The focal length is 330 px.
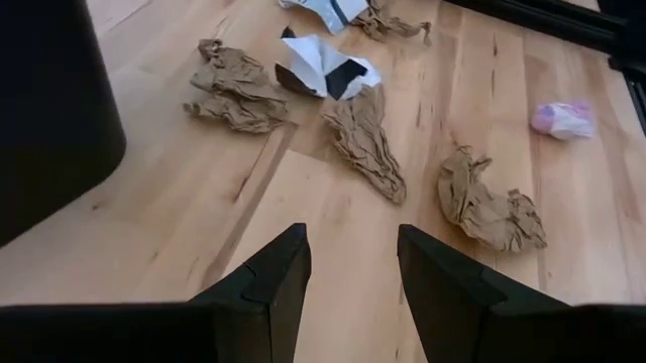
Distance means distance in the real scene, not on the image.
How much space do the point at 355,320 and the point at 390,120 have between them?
191mm

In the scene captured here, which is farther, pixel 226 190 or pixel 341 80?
pixel 341 80

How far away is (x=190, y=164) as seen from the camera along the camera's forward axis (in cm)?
25.8

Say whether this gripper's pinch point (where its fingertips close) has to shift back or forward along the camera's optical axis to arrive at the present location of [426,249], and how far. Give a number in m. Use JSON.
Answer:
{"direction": "back", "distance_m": 0.025}

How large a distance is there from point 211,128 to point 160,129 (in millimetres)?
40

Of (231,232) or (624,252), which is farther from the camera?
(624,252)

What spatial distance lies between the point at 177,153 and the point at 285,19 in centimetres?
22.3

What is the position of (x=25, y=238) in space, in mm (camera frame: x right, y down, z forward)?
(-193, 34, 208)

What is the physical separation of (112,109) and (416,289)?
0.742 feet

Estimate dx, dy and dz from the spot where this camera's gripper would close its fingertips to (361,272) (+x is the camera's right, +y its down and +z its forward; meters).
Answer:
(0.016, 0.043, 0.123)

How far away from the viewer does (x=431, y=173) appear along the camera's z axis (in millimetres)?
292

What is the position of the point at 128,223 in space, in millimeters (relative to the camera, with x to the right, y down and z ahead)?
(-136, 26, 225)

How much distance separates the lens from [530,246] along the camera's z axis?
0.250 meters

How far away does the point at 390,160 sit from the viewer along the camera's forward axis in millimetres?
283

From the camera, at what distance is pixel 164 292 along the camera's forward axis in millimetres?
204

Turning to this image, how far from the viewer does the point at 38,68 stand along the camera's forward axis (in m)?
0.156

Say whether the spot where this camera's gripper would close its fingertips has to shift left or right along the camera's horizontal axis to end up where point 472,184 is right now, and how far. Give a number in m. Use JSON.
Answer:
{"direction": "right", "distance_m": 0.105}

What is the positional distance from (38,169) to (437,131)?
0.312 meters

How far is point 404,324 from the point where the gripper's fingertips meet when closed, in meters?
0.136

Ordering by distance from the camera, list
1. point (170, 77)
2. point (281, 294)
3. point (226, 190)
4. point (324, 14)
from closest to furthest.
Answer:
point (281, 294) < point (226, 190) < point (170, 77) < point (324, 14)

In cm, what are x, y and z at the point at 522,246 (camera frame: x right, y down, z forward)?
(14.7, 4.5, 24.3)

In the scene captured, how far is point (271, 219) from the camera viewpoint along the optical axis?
0.799 feet

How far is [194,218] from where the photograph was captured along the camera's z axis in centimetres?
23.4

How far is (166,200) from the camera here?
0.782 feet

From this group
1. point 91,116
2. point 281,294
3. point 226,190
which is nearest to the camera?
point 281,294

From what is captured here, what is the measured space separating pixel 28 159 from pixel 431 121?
1.032 ft

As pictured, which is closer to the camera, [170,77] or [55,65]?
[55,65]
